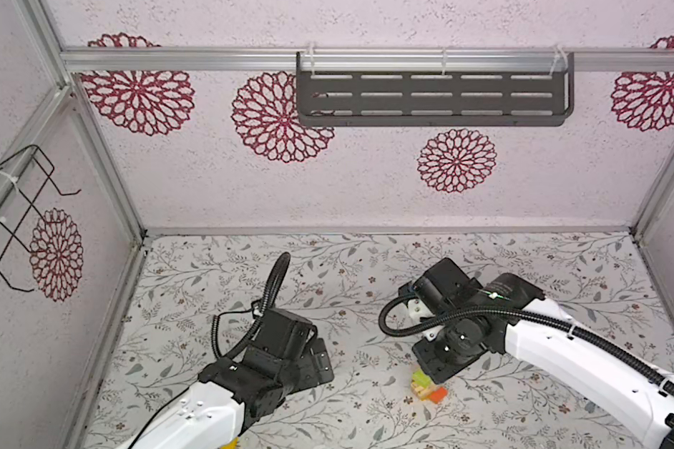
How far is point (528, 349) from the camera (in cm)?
56.3
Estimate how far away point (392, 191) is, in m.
1.210
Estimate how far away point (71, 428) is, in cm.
98.3
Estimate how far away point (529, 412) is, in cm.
95.5
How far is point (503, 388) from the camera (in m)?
0.982
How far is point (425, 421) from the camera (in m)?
0.942
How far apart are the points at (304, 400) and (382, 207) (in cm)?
50.4
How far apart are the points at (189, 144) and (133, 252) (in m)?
0.336
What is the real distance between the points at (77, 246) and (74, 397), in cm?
29.4
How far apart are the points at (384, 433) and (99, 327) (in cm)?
65.3
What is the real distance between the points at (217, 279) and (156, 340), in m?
0.184
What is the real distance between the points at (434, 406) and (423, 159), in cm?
52.3
